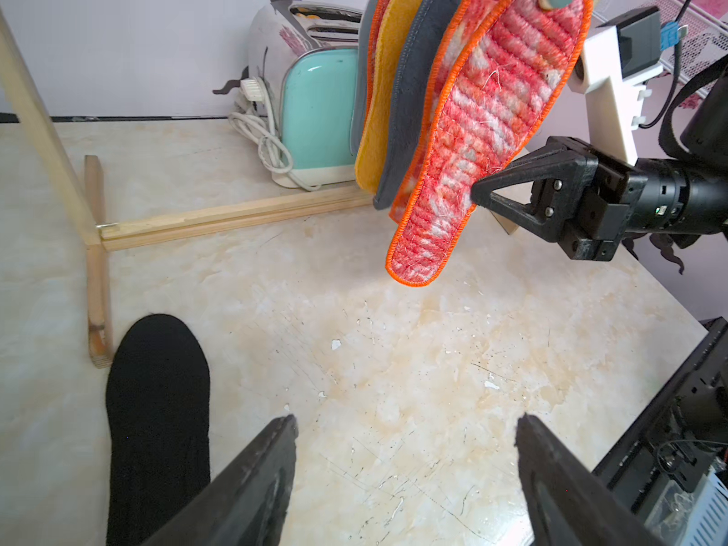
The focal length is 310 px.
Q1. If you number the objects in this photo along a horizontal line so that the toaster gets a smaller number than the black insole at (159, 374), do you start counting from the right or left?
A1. Right

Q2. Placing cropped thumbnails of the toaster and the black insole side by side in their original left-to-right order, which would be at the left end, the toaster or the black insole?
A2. The black insole

